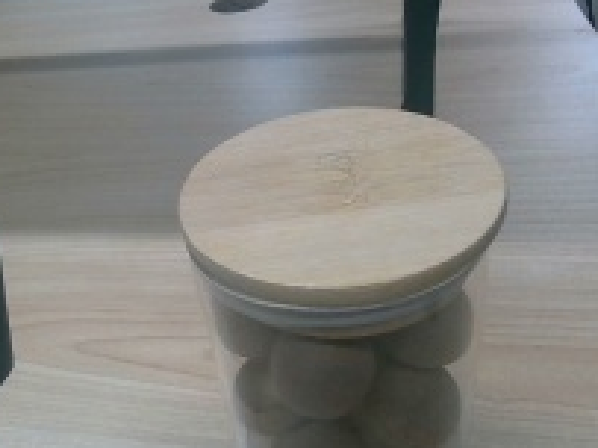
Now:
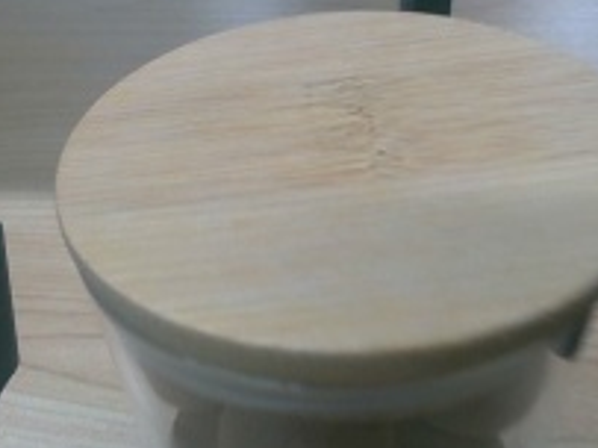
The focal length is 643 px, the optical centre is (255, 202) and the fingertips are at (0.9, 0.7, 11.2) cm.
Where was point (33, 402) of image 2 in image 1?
[125, 383]
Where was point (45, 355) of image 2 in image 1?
[131, 351]
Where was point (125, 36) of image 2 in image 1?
[172, 104]
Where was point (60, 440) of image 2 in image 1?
[147, 408]
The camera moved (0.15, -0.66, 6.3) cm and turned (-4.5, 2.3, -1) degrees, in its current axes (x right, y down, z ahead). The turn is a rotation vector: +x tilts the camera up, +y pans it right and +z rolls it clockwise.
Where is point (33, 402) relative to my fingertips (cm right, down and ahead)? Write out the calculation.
Match in image 1: (125, 383)
Lens distortion: small
Without the rotation = (125, 383) rotated by (4.5, -2.3, 1) degrees = (98, 328)
Disparity in y = 328 - 402 = -74 px
Pixels from centre = 328 - 202 = 126 px
Depth = (focal length × move down - pixels from centre × move ahead) / disparity = (643 × (-0.66) - 126 × 6.3) / (-74) = (-424.38 - 793.8) / (-74) = -1218.18 / (-74) = 16.5 cm
Right of the camera = (x - centre x) × depth / focal length = (33 - 255) × 16.5 / 643 = -5.7 cm
Down from the camera = (y - centre y) × depth / focal length = (402 - 202) × 16.5 / 643 = 5.1 cm
Offset = (right, down, depth) - fingertips = (-5.7, 5.1, 16.5) - (0.9, 0.7, 11.2) = (-6.6, 4.4, 5.3) cm
If I closed now, would that point be between the fingertips? no
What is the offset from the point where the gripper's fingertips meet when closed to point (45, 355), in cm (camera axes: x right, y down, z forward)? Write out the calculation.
Match in image 1: (131, 351)
Lens distortion: small
Without the rotation = (131, 351) rotated by (4.5, -2.3, 1) degrees = (104, 297)
Disparity in x = 104 - 45 = 59 px
Pixels from centre = 104 - 255 = -151 px
Depth = (focal length × move right - pixels from centre × move ahead) / disparity = (643 × 0.15 - (-151) × 6.3) / 59 = (96.45 - (-951.3)) / 59 = 1047.75 / 59 = 17.8 cm
Right of the camera = (x - centre x) × depth / focal length = (45 - 255) × 17.8 / 643 = -5.8 cm
Down from the camera = (y - centre y) × depth / focal length = (355 - 202) × 17.8 / 643 = 4.2 cm
Offset = (right, down, depth) - fingertips = (-5.8, 4.2, 17.8) - (0.9, 0.7, 11.2) = (-6.7, 3.5, 6.6) cm
If I closed now, would that point be between the fingertips? no
